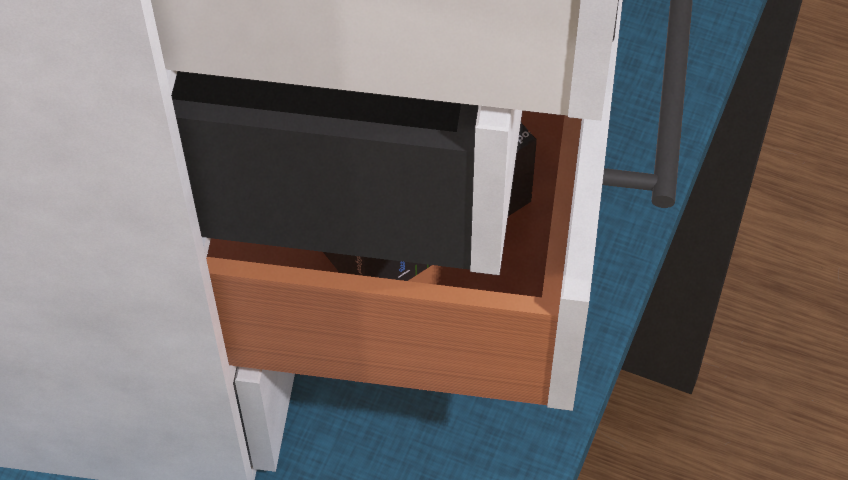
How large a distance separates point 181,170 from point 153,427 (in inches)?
9.75

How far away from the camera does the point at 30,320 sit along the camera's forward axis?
84.5 centimetres

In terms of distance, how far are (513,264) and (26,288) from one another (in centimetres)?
23.8

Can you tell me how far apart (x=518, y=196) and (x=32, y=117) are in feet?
0.969

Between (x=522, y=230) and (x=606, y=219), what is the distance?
0.551 feet

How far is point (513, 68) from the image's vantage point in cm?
65.1

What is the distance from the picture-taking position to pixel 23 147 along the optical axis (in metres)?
0.714

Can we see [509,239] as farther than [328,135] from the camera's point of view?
Yes

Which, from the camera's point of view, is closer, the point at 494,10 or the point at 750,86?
the point at 494,10

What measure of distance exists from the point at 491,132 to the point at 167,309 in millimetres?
202

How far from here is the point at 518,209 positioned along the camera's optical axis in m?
0.929

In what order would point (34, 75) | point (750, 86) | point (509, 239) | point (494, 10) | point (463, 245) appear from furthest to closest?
1. point (750, 86)
2. point (509, 239)
3. point (463, 245)
4. point (34, 75)
5. point (494, 10)

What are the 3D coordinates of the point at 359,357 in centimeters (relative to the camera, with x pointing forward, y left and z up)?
(86.5, 3.0, -5.4)

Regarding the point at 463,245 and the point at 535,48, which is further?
the point at 463,245

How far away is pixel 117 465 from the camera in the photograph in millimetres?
981

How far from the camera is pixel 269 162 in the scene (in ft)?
2.386

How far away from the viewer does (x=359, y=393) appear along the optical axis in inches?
40.46

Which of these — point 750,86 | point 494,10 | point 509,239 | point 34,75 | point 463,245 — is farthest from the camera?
point 750,86

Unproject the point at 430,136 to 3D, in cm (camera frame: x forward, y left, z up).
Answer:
(70.4, -0.2, 3.9)

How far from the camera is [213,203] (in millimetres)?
761

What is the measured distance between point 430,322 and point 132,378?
15.5 centimetres

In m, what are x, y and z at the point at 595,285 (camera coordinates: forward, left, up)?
(1.061, -0.097, -0.026)

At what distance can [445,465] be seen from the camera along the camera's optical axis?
1.006 metres
